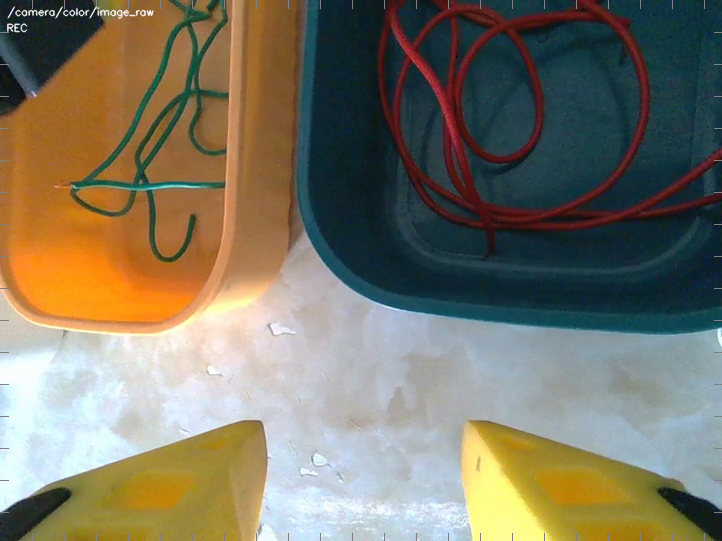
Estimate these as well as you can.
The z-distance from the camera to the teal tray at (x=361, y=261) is 184 millimeters.
